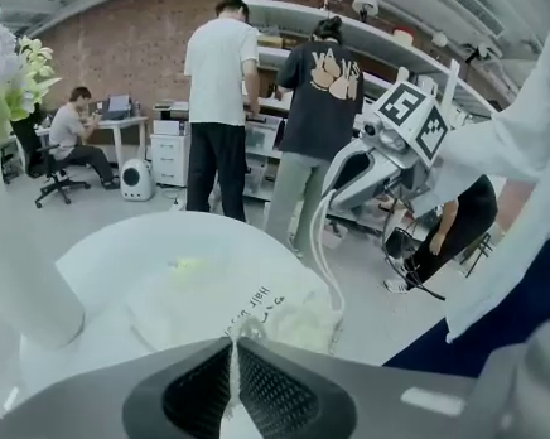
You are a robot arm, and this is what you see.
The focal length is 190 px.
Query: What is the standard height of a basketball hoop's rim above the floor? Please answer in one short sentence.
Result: The rim of a standard basketball hoop is 10 feet, or about 3.05 metres, above the floor.
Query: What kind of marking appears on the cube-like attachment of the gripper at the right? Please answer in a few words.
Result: Black-and-white square marker patterns
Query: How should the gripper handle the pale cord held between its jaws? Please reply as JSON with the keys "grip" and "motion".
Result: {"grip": "firm enough to prevent slipping, without crushing the cord", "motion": "pull slowly and smoothly, avoiding snags"}
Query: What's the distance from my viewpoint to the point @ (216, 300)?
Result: 25.6 centimeters.
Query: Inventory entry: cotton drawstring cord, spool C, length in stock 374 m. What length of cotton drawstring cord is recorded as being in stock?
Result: 374 m
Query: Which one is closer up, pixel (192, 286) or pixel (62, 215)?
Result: Pixel (192, 286).
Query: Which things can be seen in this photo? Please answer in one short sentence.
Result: The photo shows several people, a round white table, a white printed item with a cord, shelves, a desk, an office chair, flowers and gripper jaws.
